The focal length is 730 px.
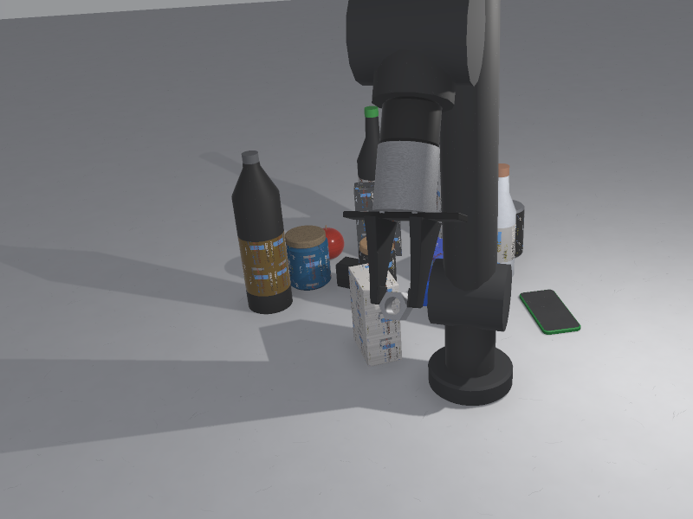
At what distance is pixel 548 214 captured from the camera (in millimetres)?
1721

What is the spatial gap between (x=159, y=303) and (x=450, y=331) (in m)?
0.652

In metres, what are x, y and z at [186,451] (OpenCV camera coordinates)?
(-0.235, 0.282, 1.071)

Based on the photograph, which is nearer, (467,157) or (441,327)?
(467,157)

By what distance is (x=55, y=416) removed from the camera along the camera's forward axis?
1.167 m

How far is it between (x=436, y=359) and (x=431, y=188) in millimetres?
562

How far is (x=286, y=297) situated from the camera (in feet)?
4.621

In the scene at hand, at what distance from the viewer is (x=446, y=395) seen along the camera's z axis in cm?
112.1

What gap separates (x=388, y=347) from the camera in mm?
1217

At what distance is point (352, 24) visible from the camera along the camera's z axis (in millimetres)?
655

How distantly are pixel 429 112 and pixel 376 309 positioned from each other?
0.563 metres

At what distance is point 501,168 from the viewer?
136.7 cm

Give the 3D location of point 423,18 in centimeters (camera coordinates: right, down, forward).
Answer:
(6.7, -21.0, 63.4)

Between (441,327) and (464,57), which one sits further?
(441,327)

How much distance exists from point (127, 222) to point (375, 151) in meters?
0.704

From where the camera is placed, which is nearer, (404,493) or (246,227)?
(404,493)

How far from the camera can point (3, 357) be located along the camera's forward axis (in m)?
1.334
